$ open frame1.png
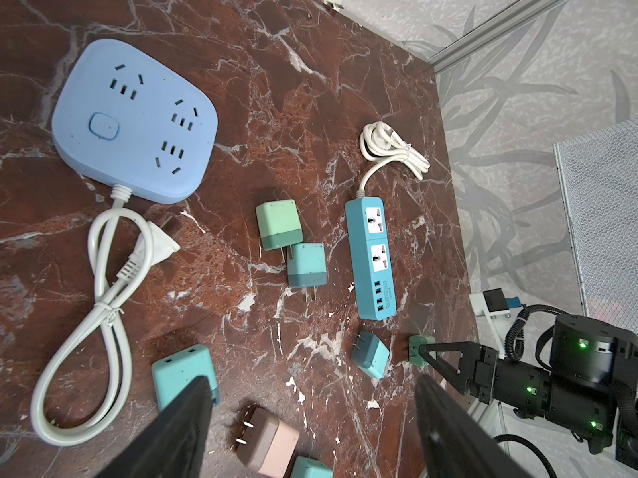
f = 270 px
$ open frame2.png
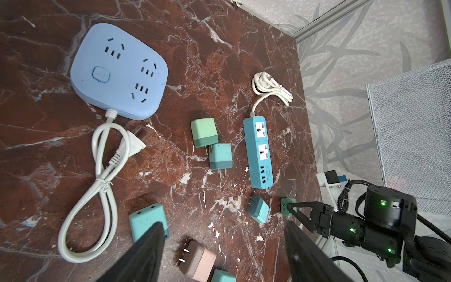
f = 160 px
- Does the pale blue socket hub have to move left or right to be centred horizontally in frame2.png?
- right
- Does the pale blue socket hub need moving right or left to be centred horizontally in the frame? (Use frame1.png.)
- right
